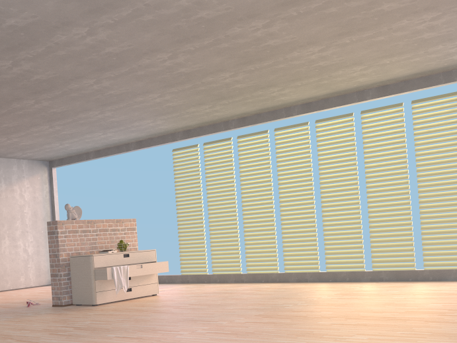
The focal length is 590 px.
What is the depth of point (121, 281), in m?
6.970
